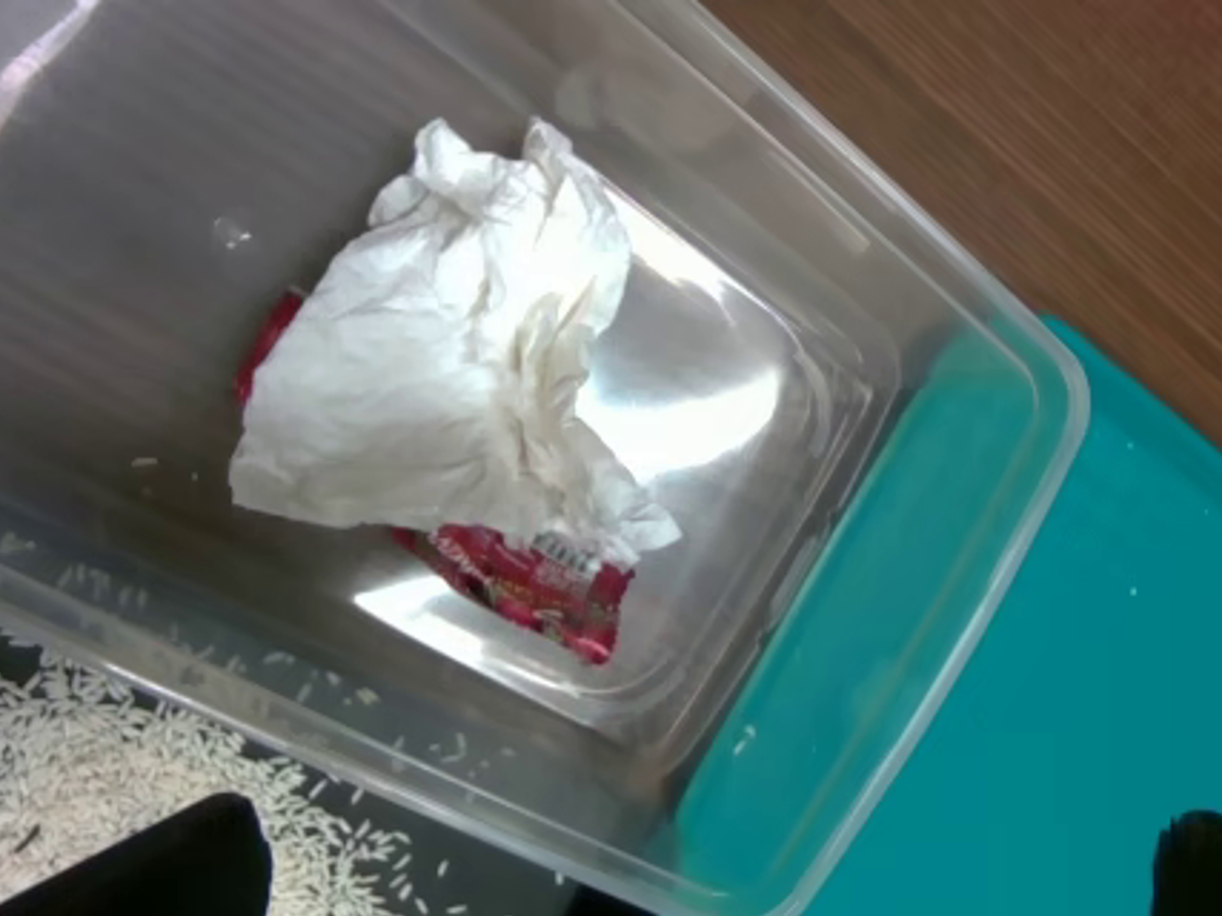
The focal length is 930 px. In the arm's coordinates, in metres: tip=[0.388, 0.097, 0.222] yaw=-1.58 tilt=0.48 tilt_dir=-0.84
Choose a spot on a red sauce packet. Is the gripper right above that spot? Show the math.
Red sauce packet: pixel (545, 585)
Going straight down, the gripper lands at: (486, 551)
Gap right in the picture ≈ 0.017 m
Gap up in the picture ≈ -0.012 m
Picture right, in the arm's axes = (cos(yaw), sin(yaw)) = (cos(-1.58), sin(-1.58)) = (-0.009, -1.000)
Picture up, in the arm's axes = (-sin(yaw), cos(yaw)) = (1.000, -0.009)
Move = gap right * picture right + gap up * picture up = 0.017 * (-0.009, -1.000) + (-0.012) * (1.000, -0.009) = (-0.012, -0.017) m
Target = tip + move = (0.388, 0.097) + (-0.012, -0.017) = (0.376, 0.080) m
Length of the move = sqrt((-0.012)^2 + (-0.017)^2) = 0.021 m
Lined up (within 0.02 m)? 0.021 >= 0.02, so no
